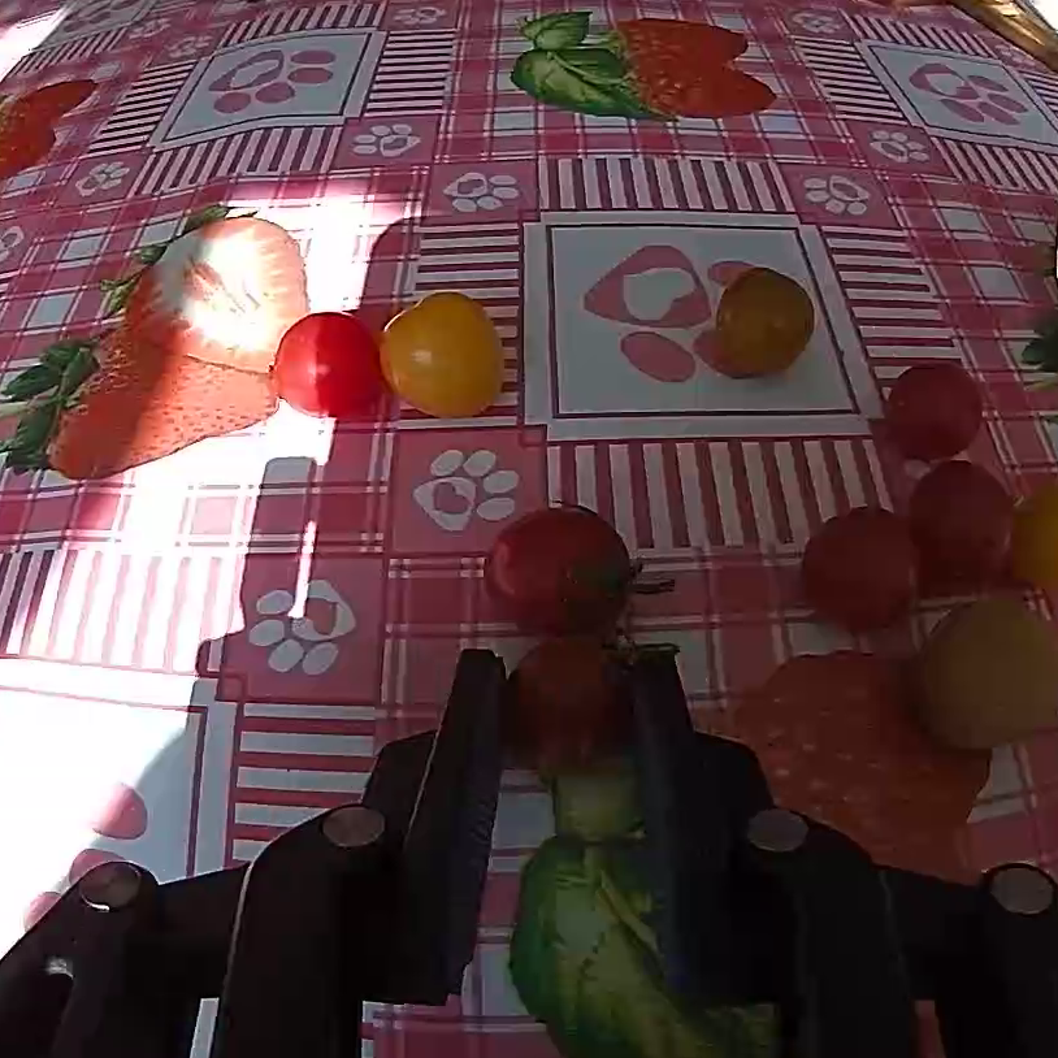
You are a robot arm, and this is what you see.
> Is the x-value of the red cherry tomato at (563, 569) larger than that of the small red tomato at (325, 371) in the image?
yes
> Suppose the red cherry tomato at (563, 569) is pushed on its left side, camera view. Does it slide toward the small red tomato at (325, 371)?
no
